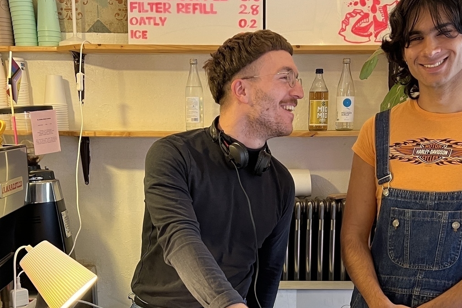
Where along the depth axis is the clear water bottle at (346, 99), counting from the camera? That's 271.5 centimetres.
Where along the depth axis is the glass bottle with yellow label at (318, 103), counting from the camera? That's 273.5 centimetres.
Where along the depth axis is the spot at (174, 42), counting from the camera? That's 267.8 centimetres.
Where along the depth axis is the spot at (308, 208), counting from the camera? That's 265.0 centimetres.
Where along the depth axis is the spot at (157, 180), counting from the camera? That's 168.6 centimetres.
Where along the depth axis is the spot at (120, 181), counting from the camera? That's 297.3 centimetres.
